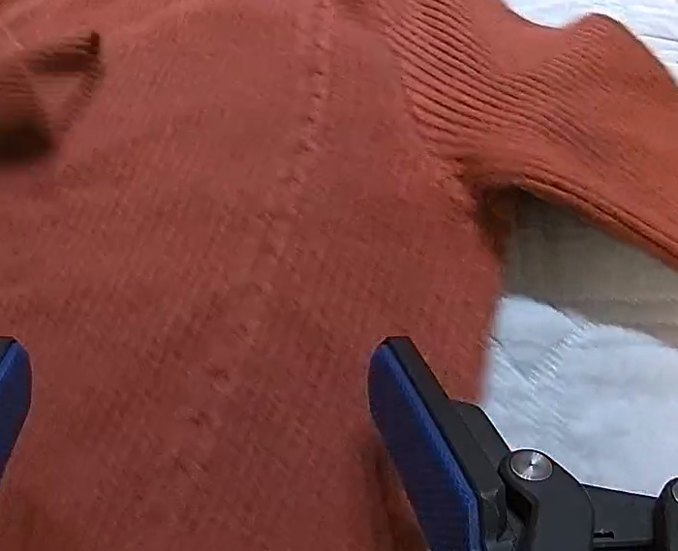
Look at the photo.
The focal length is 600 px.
(1) Locate a rust sweater and estimate the distance from the camera (cm). If something is missing from the image, reply null.
Solution: x=160, y=204, 18 cm
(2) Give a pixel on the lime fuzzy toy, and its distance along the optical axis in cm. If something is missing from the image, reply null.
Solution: null
(3) Find the depth of point x=584, y=444. Give it in cm. A rough figure will do. Leave out the unit.
Solution: 14
(4) I want to know how far point x=404, y=525 is from point x=317, y=290. Give it in cm. A rough figure will do. Leave out the unit.
Solution: 7
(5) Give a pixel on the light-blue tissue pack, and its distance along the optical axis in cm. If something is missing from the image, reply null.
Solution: null
